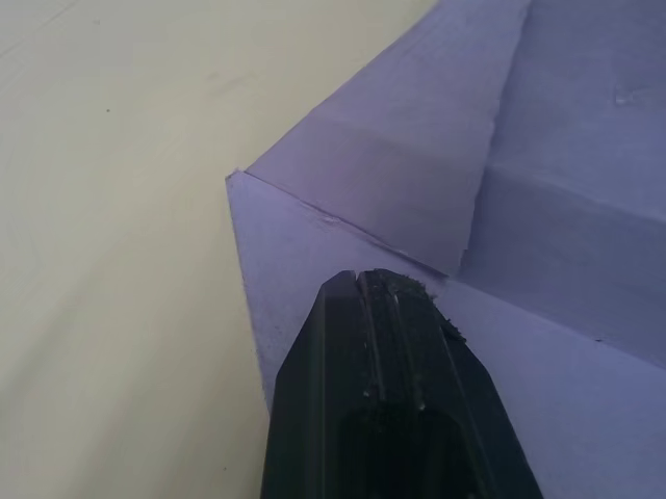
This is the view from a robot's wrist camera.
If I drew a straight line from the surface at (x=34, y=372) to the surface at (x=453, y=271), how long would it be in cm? 10.2 centimetres or so.
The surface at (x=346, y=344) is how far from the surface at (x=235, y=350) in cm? I'd say 4.0 centimetres.
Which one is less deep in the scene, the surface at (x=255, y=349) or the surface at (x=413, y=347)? The surface at (x=413, y=347).
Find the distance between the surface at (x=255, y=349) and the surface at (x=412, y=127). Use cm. That's roughly 7.5 centimetres.
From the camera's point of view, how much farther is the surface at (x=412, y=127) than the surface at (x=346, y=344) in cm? 5.6 centimetres, approximately.
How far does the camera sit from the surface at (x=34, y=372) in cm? Roughly 9.5 centimetres from the viewpoint.
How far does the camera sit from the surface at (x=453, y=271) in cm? Around 9.9 centimetres.
